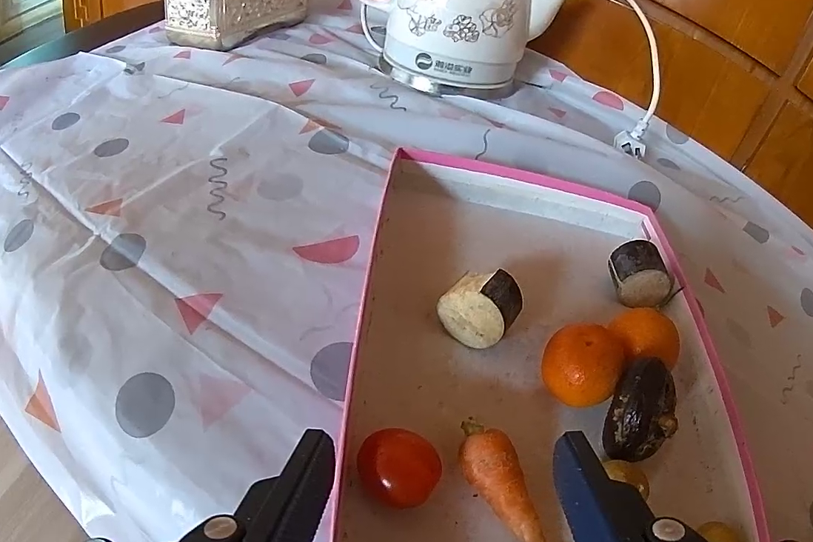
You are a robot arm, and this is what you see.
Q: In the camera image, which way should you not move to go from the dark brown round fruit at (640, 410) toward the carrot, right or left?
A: right
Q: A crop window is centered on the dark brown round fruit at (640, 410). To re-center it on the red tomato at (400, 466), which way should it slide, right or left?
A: left
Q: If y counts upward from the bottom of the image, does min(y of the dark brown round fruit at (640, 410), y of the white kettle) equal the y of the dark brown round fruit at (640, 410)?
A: yes
